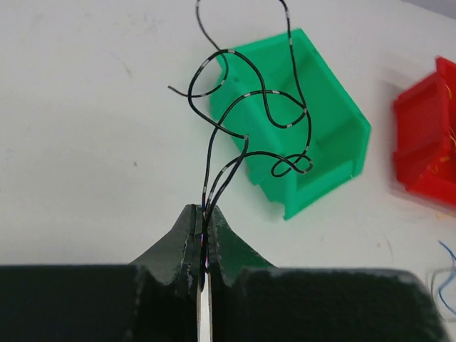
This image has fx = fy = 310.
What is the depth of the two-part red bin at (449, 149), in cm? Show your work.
Physical span ≈ 18.8 cm
Edge pixels: (449, 61), (449, 205)
Span in pixels = 205 - 61 = 144 px
Depth = focal length * physical span / span in pixels = 310 * 18.8 / 144 = 40.5 cm
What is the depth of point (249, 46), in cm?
32.4
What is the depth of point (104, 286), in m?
0.032
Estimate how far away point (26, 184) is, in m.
0.299
